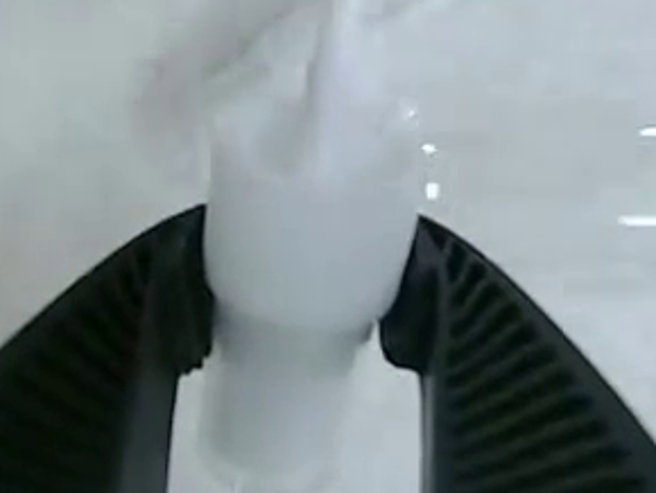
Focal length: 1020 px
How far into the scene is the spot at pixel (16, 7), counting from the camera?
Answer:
191 mm.
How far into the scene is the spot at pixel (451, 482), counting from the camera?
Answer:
94 mm.
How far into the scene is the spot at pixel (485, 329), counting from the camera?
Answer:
115 mm.
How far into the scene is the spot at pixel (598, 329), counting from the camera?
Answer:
225 mm.
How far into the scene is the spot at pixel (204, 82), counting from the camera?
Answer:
198 mm.
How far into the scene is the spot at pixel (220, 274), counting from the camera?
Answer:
130 mm.
